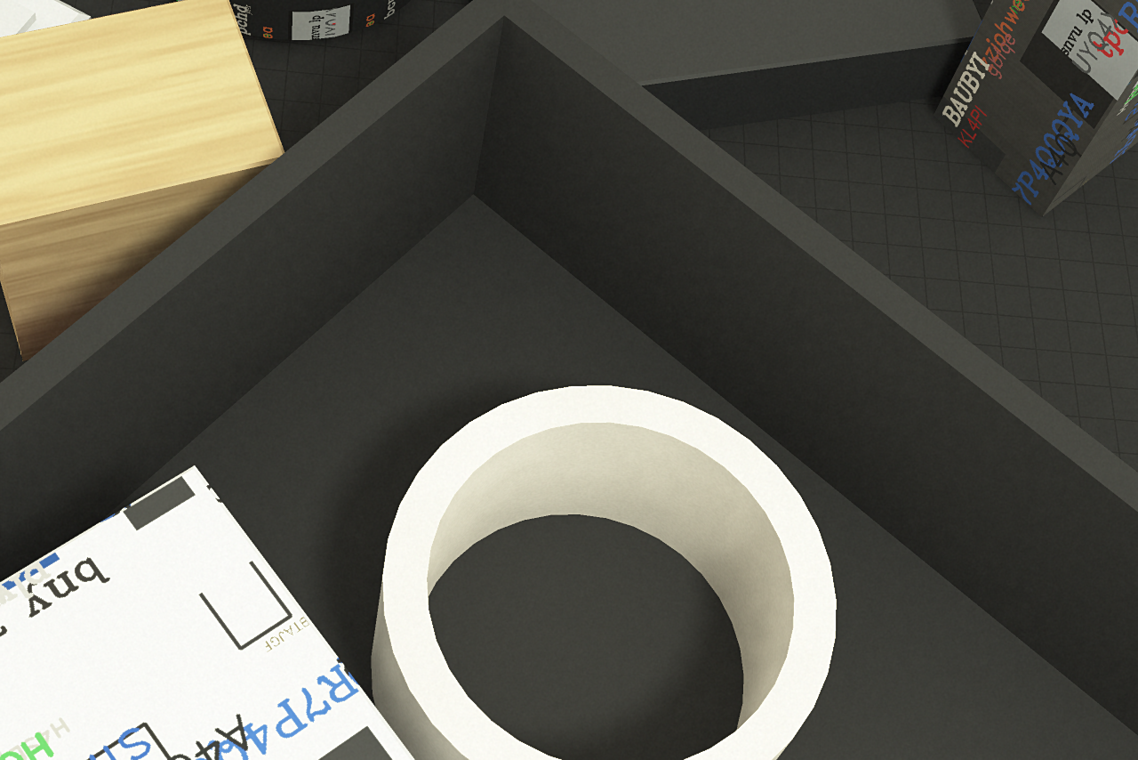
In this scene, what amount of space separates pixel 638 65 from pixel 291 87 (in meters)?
0.091

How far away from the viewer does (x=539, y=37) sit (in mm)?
429

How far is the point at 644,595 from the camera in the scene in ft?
1.469

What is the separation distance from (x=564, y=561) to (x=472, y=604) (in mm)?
24

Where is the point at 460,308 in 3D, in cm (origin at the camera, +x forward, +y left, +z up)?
(47.7, 2.7, 1.8)

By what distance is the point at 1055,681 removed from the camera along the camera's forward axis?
1.483ft

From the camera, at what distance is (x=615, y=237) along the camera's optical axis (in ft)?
1.510

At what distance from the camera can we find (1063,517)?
412mm

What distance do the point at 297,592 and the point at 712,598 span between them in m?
0.096

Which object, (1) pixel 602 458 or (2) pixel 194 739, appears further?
(1) pixel 602 458

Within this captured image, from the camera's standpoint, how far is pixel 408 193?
0.456 m

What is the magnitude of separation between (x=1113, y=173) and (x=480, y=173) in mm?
177

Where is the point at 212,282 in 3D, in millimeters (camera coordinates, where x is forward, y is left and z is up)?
(400, 74, 20)

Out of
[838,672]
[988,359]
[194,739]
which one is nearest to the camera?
[194,739]

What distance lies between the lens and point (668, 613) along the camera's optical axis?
44.6cm

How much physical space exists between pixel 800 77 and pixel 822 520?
0.120m

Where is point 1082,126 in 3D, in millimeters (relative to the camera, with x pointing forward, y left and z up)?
(487, -129, 64)

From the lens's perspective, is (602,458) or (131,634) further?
(602,458)

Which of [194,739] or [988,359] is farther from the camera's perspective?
[988,359]

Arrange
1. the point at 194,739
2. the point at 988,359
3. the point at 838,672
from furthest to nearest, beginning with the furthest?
the point at 838,672 > the point at 988,359 > the point at 194,739

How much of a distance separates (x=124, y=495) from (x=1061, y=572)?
21.0 cm

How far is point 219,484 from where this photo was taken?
44.6cm

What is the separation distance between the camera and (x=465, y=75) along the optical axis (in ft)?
1.429
